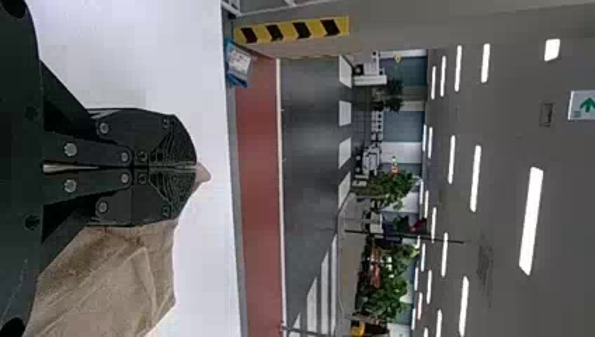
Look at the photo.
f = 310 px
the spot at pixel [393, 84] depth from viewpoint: 13.852 m
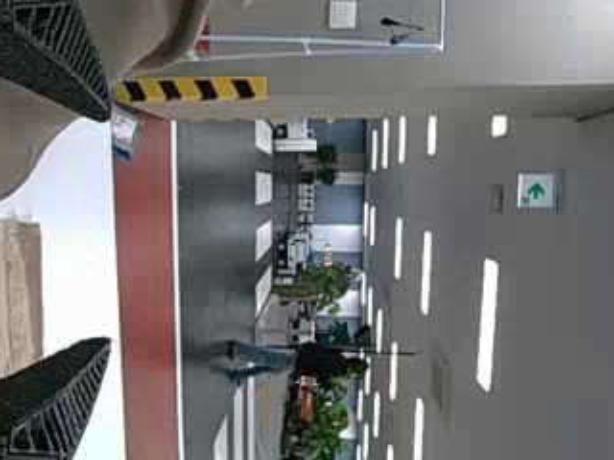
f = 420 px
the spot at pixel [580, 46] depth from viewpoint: 1.914 m
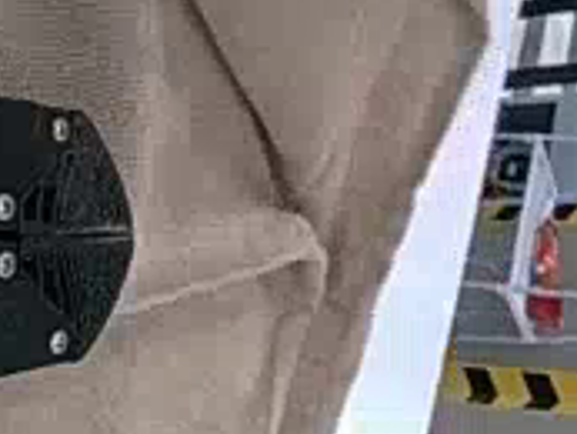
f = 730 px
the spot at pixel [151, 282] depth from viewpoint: 0.268 m
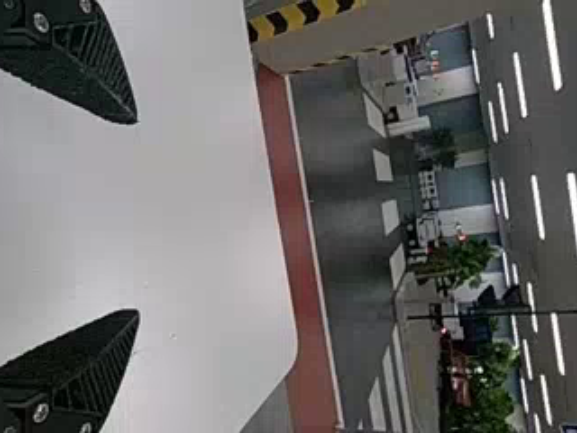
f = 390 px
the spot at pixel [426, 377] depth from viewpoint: 7.923 m
